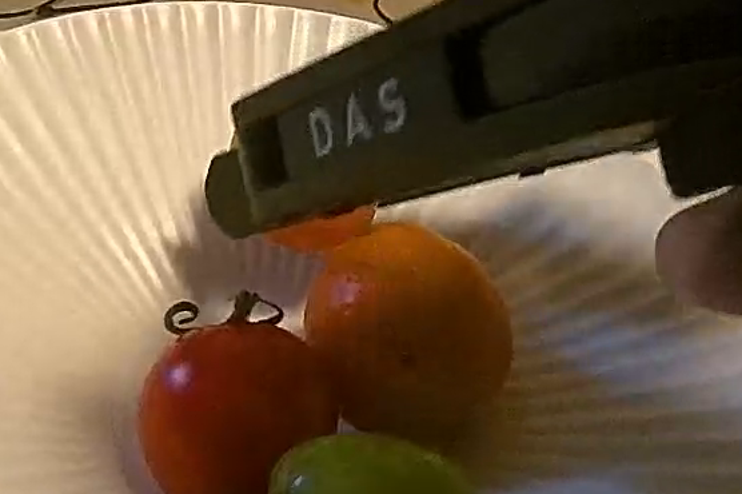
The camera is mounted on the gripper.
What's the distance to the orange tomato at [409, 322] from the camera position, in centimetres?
18.4 centimetres
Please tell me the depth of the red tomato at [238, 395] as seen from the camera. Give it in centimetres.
16.9 centimetres
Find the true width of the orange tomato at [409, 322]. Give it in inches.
1.4 inches
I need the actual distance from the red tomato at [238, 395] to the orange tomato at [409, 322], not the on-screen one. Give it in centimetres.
3.6 centimetres
